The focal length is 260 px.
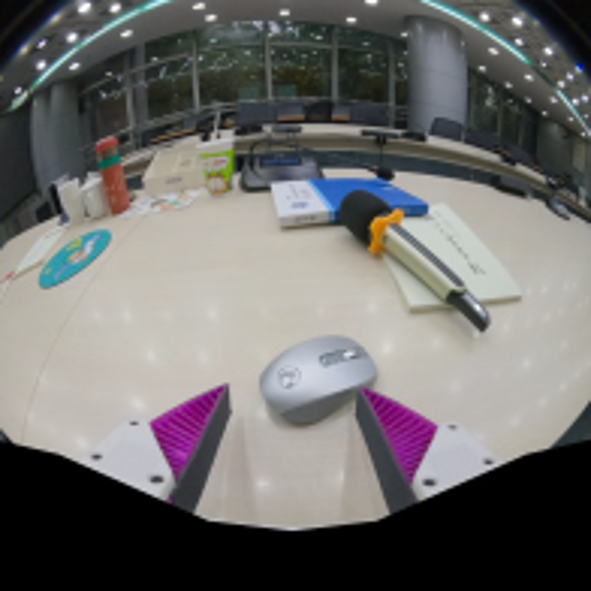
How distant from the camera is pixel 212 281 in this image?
334 millimetres

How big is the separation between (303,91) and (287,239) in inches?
207.31

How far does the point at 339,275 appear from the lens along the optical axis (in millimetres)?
339

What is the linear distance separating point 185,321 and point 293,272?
5.92 inches

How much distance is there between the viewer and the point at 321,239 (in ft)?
1.340

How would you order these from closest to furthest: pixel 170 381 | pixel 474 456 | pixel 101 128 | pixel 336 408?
pixel 474 456 < pixel 336 408 < pixel 170 381 < pixel 101 128

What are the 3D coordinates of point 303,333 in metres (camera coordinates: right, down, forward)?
(0.008, 0.038, 0.267)

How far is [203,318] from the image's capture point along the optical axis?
28.6 cm

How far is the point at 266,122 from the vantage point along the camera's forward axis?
211.3 cm

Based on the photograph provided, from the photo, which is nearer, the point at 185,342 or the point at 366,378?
the point at 366,378

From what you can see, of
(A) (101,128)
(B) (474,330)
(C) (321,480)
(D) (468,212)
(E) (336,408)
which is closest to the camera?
(C) (321,480)

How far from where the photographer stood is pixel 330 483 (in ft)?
0.506

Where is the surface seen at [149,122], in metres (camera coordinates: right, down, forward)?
(-2.761, -3.270, 3.566)

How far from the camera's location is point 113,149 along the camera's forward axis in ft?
1.549

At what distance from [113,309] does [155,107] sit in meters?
5.410

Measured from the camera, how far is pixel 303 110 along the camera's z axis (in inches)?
149.08

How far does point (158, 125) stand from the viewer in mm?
3576

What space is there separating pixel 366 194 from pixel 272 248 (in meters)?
0.163

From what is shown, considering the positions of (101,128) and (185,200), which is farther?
(101,128)

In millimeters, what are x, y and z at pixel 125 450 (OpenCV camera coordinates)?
(-65, 60, 71)

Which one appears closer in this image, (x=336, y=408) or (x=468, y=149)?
(x=336, y=408)

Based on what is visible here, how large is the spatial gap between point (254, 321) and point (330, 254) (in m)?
0.159

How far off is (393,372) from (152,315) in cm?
27.7
